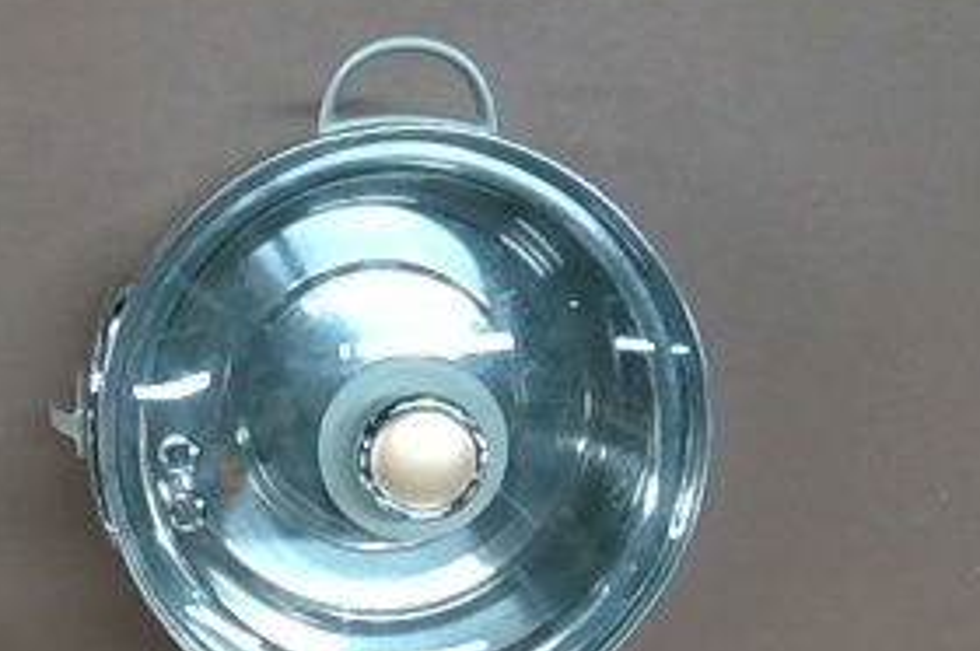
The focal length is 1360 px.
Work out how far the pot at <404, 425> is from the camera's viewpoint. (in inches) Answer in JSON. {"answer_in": 18.9}
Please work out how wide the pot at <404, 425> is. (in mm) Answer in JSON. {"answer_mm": 243}
